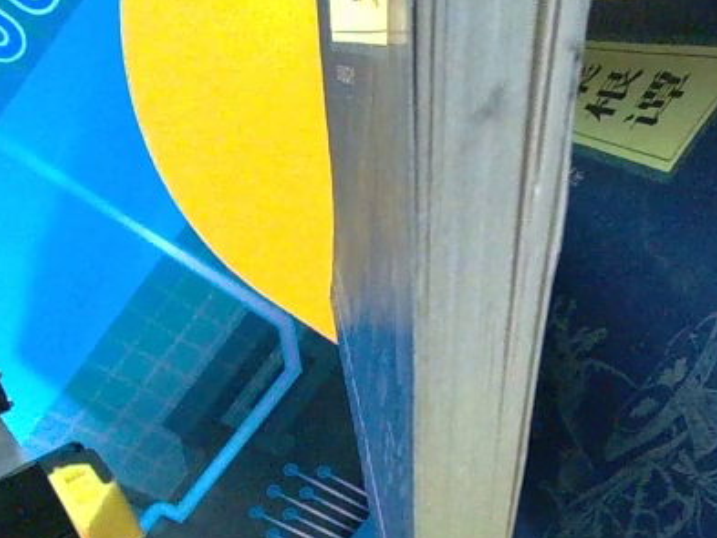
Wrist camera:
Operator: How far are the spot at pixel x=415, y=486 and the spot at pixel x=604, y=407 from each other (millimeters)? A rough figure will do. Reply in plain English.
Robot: About 73 millimetres, straight-line.
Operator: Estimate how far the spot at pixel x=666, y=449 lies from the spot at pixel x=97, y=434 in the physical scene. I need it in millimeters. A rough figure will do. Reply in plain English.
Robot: 824 millimetres or so.
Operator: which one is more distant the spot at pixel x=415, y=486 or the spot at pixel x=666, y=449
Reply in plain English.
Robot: The spot at pixel x=666, y=449 is the farther one.
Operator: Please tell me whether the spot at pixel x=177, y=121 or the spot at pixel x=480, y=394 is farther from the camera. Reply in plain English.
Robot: That's the spot at pixel x=177, y=121.
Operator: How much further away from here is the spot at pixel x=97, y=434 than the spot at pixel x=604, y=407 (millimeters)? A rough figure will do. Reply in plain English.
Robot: About 713 millimetres.
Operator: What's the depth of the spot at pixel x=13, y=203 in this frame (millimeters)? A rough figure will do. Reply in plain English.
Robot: About 750 millimetres.
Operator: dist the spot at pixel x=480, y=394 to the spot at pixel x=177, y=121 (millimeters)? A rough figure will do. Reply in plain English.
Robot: Best guess: 189 millimetres.
